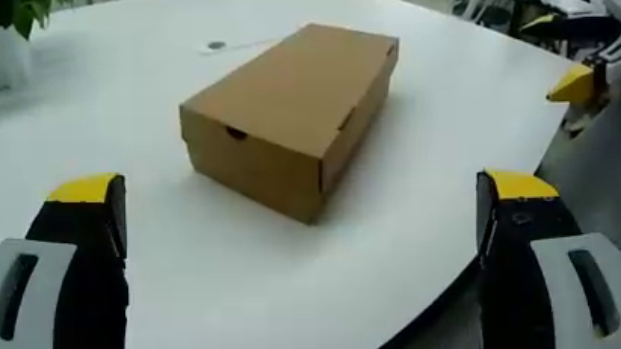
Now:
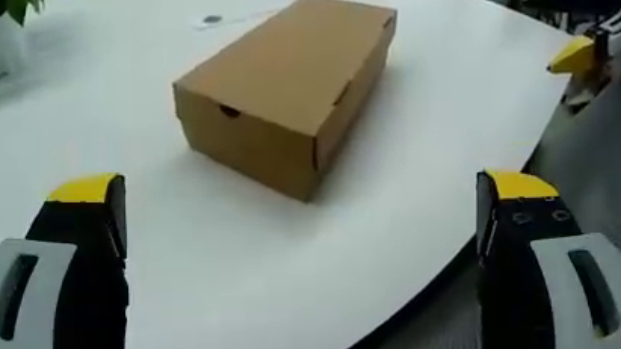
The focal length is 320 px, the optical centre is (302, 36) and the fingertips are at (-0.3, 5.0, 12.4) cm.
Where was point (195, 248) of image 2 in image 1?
[199, 267]
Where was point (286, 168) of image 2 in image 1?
[290, 192]
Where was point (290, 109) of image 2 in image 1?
[296, 132]
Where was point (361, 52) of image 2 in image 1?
[365, 79]
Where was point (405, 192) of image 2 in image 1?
[407, 216]
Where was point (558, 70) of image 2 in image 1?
[557, 98]
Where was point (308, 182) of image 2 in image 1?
[313, 205]
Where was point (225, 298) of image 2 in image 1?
[228, 316]
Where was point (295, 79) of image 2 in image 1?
[300, 104]
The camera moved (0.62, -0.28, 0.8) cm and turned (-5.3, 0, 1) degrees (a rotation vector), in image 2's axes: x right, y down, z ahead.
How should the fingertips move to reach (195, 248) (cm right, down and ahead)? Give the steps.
Same point in image 1: (199, 267)
Lens distortion: too large to triangulate
Depth ≈ 22.3 cm
Right of the camera ≈ -9.4 cm
Down from the camera ≈ 18.5 cm
Offset = (right, down, depth) - fingertips = (-9.4, 18.5, 22.3) - (-0.3, 5.0, 12.4) = (-9.1, 13.5, 9.9) cm
Would closing now pinch that exact spot? no
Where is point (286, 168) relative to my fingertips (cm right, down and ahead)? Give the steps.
Same point in image 1: (290, 192)
Lens distortion: too large to triangulate
Depth ≈ 26.4 cm
Right of the camera ≈ -1.5 cm
Down from the camera ≈ 11.6 cm
Offset = (right, down, depth) - fingertips = (-1.5, 11.6, 26.4) - (-0.3, 5.0, 12.4) = (-1.2, 6.6, 14.0) cm
Would closing now pinch that exact spot? no
